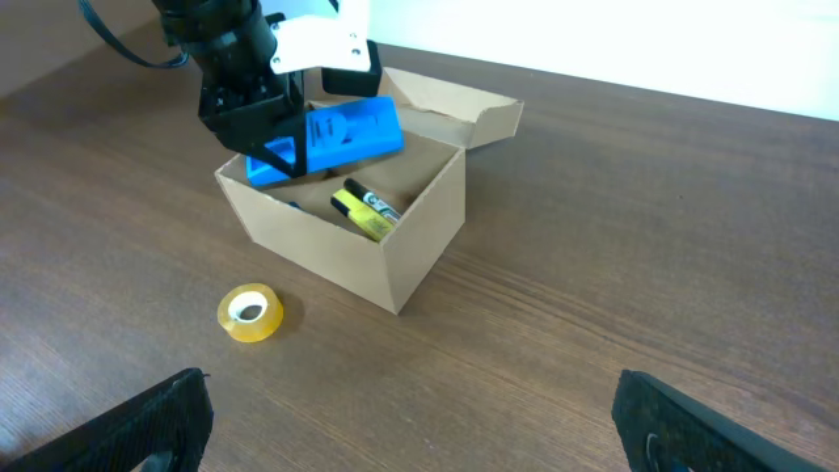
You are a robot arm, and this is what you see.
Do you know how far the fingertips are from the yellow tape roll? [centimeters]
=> 32.7 cm
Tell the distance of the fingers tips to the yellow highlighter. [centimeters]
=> 38.1 cm
